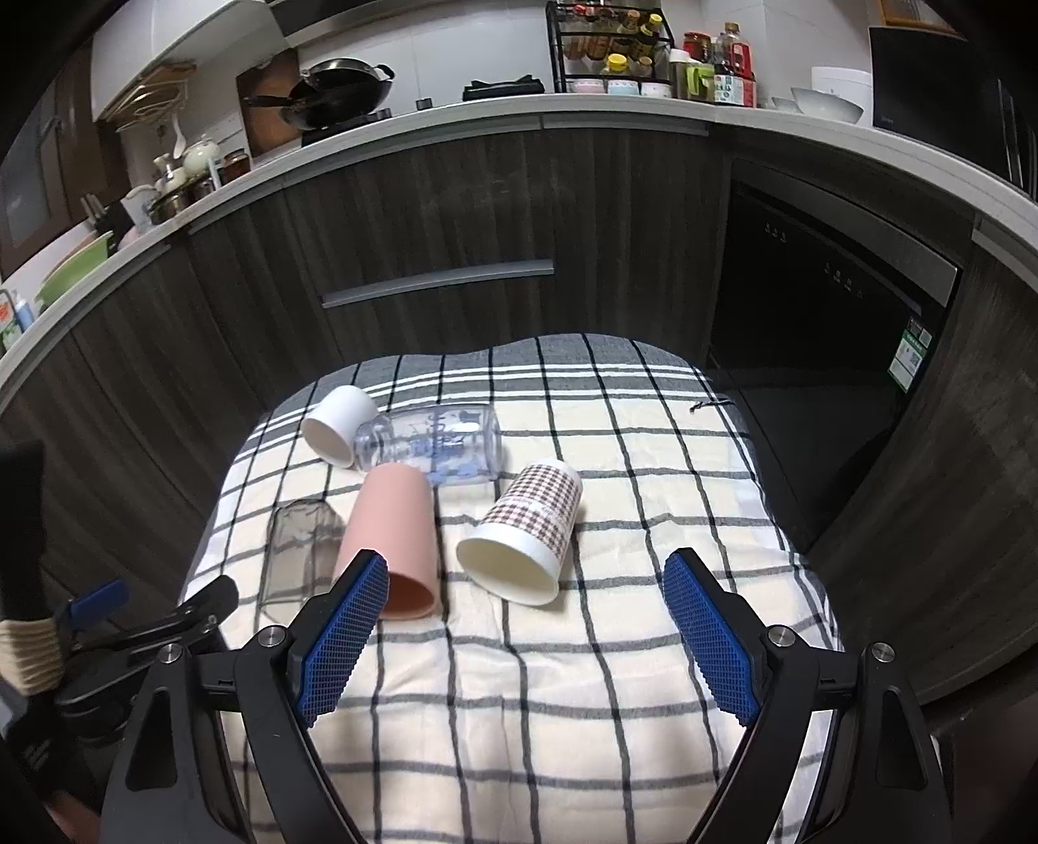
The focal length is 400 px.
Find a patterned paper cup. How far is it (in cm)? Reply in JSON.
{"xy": [513, 552], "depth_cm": 23.7}
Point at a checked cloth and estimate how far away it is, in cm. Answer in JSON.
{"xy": [492, 719], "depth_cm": 21.6}
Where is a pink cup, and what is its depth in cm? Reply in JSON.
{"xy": [390, 520], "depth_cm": 26.4}
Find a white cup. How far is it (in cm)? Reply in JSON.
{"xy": [329, 429], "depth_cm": 34.9}
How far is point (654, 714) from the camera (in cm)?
20.7
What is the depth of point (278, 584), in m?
0.295
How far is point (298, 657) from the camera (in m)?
0.065
